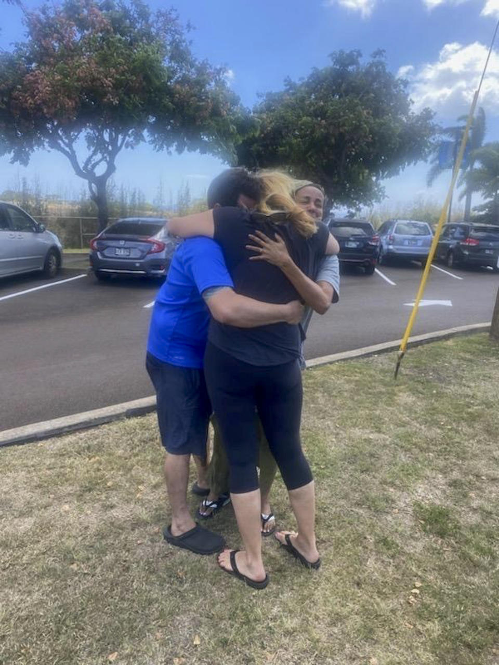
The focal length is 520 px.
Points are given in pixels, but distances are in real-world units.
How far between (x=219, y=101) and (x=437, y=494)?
13.4 meters

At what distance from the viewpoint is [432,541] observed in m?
2.74

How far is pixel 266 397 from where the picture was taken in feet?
7.22

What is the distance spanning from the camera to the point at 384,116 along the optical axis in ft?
72.2

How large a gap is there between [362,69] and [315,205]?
23347 mm

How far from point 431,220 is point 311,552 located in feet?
117

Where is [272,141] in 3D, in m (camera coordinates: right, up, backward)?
(0.99, 8.41, -23.08)

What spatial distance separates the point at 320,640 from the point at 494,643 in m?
0.71

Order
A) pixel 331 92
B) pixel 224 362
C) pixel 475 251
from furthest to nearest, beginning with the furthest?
pixel 331 92
pixel 475 251
pixel 224 362

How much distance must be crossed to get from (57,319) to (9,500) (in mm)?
5476

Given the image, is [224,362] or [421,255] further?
[421,255]

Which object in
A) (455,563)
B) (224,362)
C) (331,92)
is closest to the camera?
(224,362)

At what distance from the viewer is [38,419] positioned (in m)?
4.23

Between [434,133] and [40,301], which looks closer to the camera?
[40,301]

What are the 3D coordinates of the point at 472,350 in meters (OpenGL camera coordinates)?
(2.63, -0.21, -6.20)

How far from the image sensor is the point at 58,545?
8.53ft

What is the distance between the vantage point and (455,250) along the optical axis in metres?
18.4

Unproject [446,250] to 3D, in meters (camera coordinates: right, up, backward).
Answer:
(7.24, 3.01, -19.30)

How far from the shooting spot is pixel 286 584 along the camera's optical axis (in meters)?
2.40

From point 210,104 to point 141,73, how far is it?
6.45 feet

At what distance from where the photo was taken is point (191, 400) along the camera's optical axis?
8.14ft

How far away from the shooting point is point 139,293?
10.6m

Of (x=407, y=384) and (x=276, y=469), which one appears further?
(x=407, y=384)
